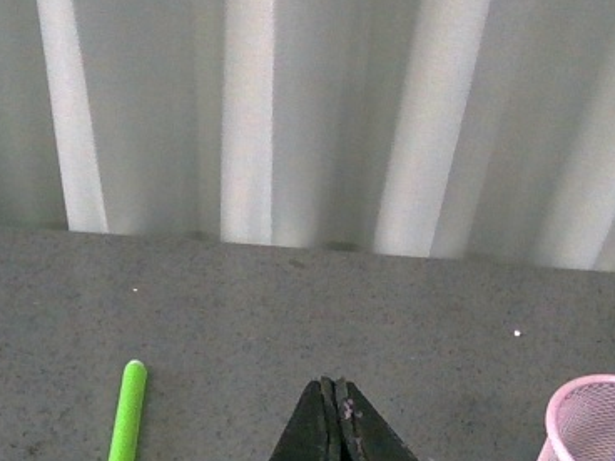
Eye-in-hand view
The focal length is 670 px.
Operator: In this image, which is closer: the spot at (47,60) or the spot at (137,214)?
Robot: The spot at (47,60)
Operator: Please report the distance between the lens and the spot at (574,451). (in mm)
Robot: ~375 mm
Operator: I want to know how far the spot at (106,25) is from the spot at (137,214). (in mm)
Robot: ~177 mm
Operator: Depth to the spot at (522,216), please. (in mm)
Robot: ~654 mm
